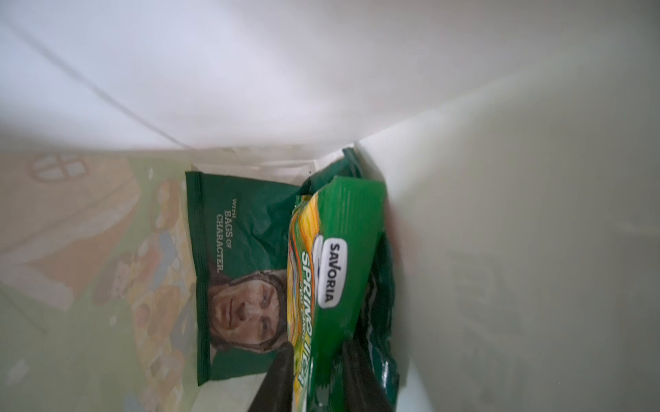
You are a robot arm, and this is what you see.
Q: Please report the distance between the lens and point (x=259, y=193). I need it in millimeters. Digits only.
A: 192
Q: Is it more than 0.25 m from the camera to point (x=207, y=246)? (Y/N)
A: N
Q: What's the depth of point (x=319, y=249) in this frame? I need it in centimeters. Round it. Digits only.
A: 9
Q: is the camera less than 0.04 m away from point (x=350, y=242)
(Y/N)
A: N
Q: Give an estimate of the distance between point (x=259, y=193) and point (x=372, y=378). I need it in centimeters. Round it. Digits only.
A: 15
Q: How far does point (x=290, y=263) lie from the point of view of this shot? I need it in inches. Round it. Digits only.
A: 6
